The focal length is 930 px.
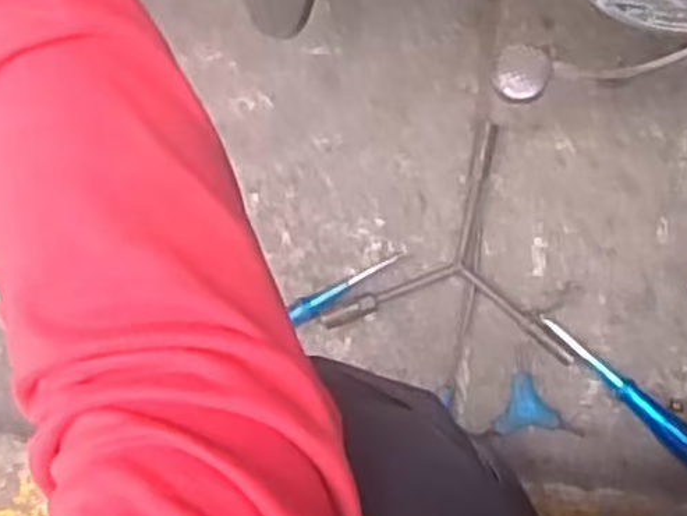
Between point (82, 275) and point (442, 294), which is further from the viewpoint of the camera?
point (442, 294)

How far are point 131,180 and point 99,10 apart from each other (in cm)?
6.4

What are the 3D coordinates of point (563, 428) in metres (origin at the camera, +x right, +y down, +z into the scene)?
(0.194, 0.150, 0.795)

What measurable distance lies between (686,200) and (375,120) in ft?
0.96

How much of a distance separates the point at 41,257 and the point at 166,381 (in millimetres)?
64

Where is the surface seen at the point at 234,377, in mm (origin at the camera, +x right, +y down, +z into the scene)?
(-39, 44, 340)

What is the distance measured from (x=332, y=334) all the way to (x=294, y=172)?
0.499 feet

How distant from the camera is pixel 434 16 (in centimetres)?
86.6

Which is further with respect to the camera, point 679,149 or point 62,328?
point 679,149

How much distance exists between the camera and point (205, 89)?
896mm

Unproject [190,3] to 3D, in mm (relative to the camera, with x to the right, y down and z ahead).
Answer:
(-140, -235, 906)

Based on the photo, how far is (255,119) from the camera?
2.895 ft

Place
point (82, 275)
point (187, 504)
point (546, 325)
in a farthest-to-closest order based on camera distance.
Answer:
point (546, 325), point (82, 275), point (187, 504)

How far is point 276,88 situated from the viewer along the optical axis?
34.81 inches

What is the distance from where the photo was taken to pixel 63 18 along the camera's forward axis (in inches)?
13.88

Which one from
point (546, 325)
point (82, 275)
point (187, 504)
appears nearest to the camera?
point (187, 504)

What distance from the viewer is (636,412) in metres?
0.79

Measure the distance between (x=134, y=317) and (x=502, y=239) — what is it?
1.728 ft

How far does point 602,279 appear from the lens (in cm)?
81.3

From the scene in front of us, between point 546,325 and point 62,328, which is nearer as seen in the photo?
point 62,328

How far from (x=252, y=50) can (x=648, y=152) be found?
1.230 ft

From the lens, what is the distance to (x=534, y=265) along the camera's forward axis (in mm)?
822

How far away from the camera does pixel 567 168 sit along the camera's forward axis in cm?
83.0
